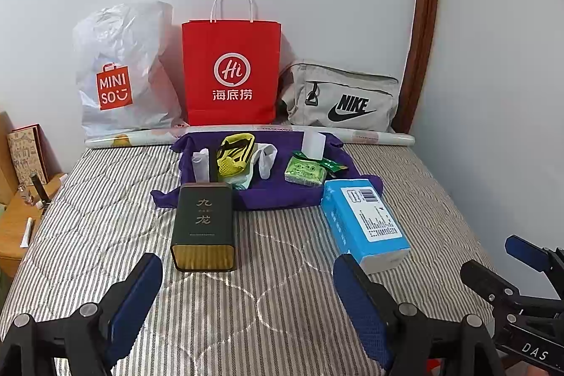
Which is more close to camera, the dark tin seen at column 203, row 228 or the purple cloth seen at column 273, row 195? the dark tin
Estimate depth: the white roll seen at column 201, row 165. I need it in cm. 48.5 centimeters
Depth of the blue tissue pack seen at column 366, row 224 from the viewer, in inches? 13.2 inches
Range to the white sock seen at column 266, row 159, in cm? 48.6 centimeters
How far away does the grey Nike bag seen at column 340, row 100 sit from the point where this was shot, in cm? 60.1 centimeters
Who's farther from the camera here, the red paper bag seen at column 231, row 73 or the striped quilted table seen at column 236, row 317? the red paper bag
